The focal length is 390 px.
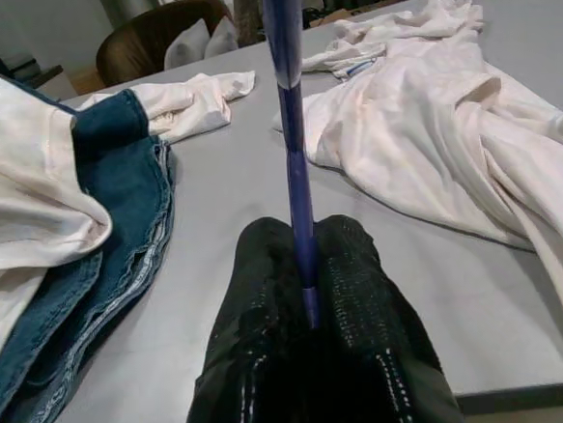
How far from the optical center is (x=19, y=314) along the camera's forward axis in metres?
0.22

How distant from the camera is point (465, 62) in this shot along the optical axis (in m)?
0.35

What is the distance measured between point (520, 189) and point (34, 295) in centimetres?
28.4

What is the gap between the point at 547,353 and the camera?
15.1 centimetres

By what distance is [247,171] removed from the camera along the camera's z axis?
0.34 m

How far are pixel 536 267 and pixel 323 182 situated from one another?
14.9 cm

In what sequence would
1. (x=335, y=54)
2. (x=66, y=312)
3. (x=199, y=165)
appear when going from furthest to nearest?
(x=335, y=54)
(x=199, y=165)
(x=66, y=312)

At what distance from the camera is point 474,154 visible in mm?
218

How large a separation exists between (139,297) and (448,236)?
0.607 feet

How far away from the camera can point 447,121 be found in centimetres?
23.9

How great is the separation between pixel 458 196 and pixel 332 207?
7.9 cm

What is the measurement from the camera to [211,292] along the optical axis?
9.02 inches

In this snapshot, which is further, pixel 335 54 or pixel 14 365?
pixel 335 54

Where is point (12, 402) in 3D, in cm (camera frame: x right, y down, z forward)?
(-13.2, 9.3, 19.0)

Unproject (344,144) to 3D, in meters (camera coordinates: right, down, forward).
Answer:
(0.047, -0.049, 0.288)

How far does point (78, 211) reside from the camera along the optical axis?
0.884 feet

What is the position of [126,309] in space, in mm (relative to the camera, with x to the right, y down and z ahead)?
(-94, 59, 234)

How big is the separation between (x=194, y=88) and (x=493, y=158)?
0.41 m

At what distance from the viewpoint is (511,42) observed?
1.322 feet

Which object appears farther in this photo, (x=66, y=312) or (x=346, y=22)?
(x=346, y=22)

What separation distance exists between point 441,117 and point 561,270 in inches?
4.64

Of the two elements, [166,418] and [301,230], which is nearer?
[301,230]

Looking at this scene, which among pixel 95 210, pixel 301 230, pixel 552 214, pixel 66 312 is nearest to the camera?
pixel 301 230
